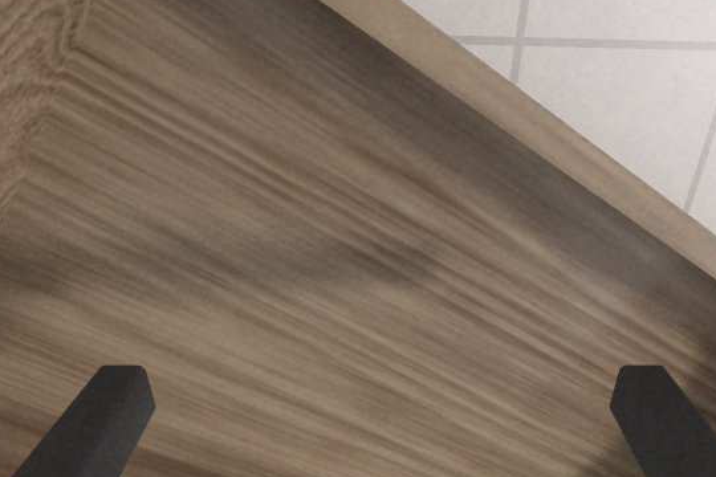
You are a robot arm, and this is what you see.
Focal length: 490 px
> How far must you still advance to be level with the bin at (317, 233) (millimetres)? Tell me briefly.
44 millimetres forward.
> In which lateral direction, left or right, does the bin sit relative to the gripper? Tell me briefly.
Going by the photo, left.
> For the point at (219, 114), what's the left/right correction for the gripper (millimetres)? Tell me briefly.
42 millimetres left.
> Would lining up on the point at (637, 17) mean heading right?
yes
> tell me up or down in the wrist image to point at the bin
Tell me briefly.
Up, in the camera frame.
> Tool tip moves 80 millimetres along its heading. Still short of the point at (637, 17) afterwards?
no
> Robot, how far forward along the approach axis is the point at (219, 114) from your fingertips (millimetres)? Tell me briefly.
The point at (219, 114): 43 millimetres.
